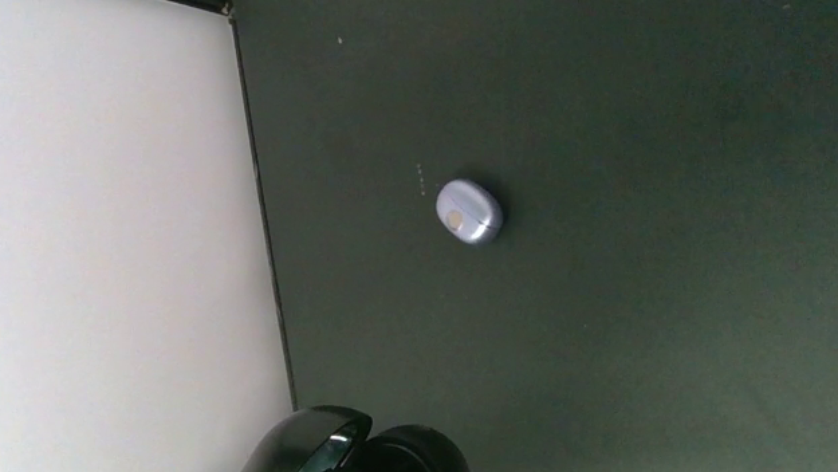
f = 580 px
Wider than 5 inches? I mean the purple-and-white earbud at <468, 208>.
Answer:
Nope
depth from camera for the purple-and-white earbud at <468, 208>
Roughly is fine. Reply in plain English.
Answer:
Roughly 19 inches from the viewpoint.
